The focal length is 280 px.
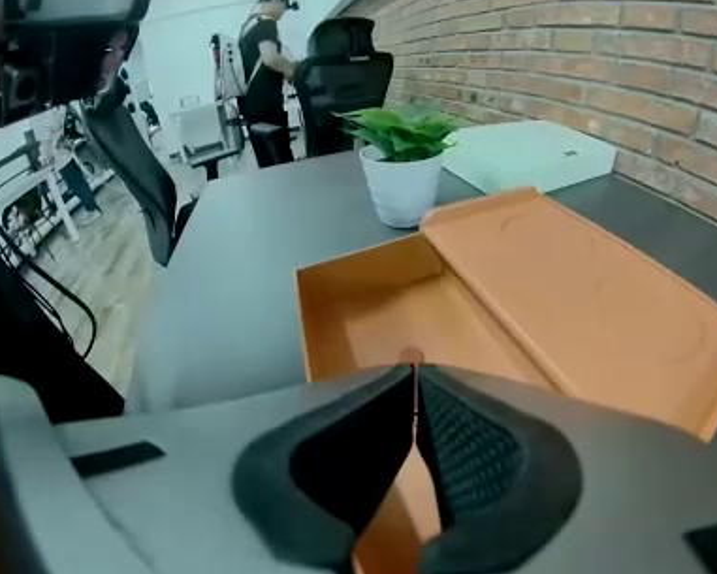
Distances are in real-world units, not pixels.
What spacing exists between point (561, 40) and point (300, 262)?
2.417ft

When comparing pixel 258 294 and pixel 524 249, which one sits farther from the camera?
pixel 258 294

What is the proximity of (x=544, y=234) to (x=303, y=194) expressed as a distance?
1.372 ft

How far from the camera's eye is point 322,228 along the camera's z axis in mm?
409

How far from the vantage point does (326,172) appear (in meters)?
0.583

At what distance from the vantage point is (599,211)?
0.338 m

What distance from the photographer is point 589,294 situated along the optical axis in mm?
160

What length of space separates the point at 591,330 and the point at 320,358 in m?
0.197

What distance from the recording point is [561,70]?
0.421 meters

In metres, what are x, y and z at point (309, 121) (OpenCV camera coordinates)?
(-0.231, -0.689, 1.077)

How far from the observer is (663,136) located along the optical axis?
281 millimetres

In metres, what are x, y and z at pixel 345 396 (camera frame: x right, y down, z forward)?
(-0.005, 0.036, 0.094)

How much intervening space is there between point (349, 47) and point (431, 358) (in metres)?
1.228

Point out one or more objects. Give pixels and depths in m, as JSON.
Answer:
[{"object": "tray wall", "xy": [328, 307], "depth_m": 0.281}]

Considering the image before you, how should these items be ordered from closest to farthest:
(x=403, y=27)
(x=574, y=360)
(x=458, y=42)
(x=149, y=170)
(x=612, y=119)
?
(x=574, y=360), (x=612, y=119), (x=458, y=42), (x=149, y=170), (x=403, y=27)

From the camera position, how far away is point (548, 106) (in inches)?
19.86

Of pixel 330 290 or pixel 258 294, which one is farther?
pixel 258 294

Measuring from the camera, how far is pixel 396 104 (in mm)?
1399
